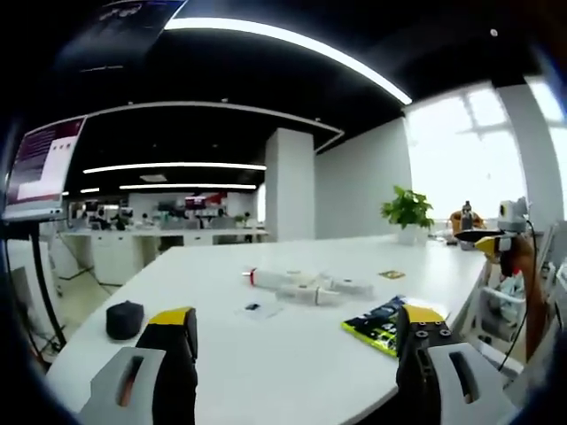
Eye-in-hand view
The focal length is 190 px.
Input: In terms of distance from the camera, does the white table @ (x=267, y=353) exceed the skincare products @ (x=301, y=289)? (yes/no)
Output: No.
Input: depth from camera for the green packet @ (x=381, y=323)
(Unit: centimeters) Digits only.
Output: 21.8
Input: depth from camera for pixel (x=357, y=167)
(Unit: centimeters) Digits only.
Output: 325.5
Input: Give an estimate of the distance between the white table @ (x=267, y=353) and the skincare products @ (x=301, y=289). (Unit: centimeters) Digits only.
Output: 15.8
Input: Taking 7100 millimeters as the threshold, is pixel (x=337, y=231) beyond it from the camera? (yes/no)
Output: No.
